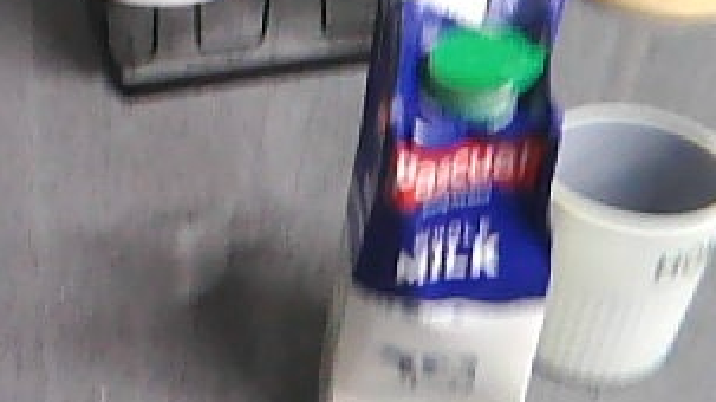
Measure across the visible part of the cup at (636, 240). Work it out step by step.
True size ≈ 12.0 cm
Edges: (609, 382), (661, 113)
Size in pixels = √((661 − 609)² + (382 − 113)²) = 274 px
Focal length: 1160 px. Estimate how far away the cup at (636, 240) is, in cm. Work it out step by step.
Depth = focal length × true size / size in pixels = 1160 × 12.0 / 274 = 50.8 cm
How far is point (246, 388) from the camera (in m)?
0.513
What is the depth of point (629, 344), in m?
0.502
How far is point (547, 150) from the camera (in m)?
0.366
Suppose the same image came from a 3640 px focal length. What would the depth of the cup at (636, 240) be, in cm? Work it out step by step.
Depth = focal length × true size / size in pixels = 3640 × 12.0 / 274 = 159.4 cm
